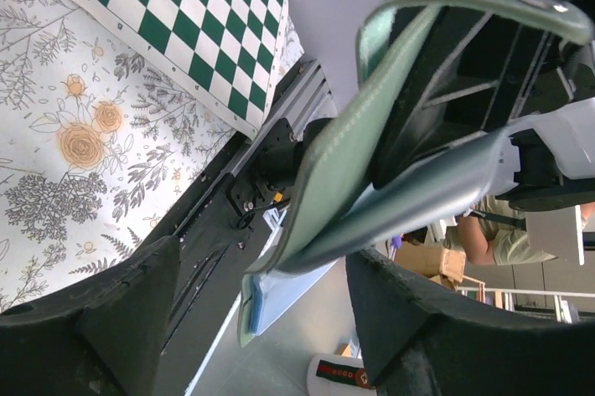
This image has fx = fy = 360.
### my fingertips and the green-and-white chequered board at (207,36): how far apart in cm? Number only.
41

